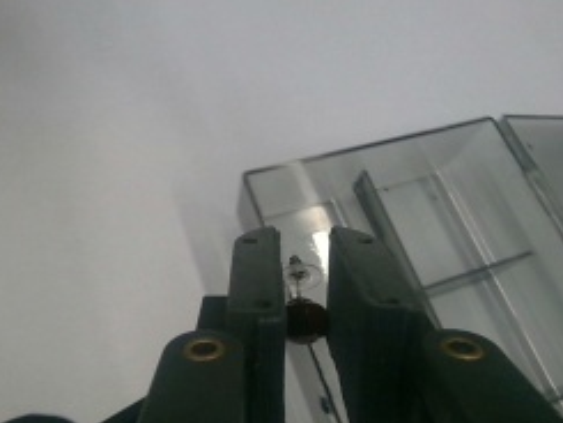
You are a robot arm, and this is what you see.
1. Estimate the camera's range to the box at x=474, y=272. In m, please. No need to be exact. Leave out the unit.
0.24
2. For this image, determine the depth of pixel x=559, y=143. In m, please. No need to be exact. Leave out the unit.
0.30
